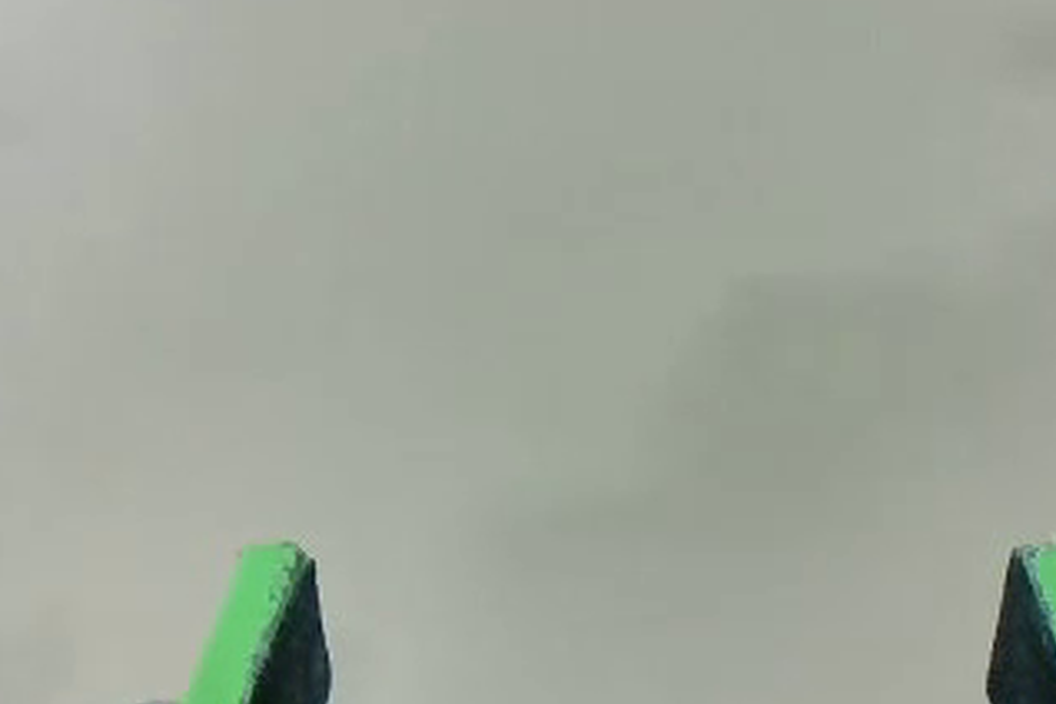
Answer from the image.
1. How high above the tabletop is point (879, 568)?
0.000 m
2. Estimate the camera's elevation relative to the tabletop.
0.311 m
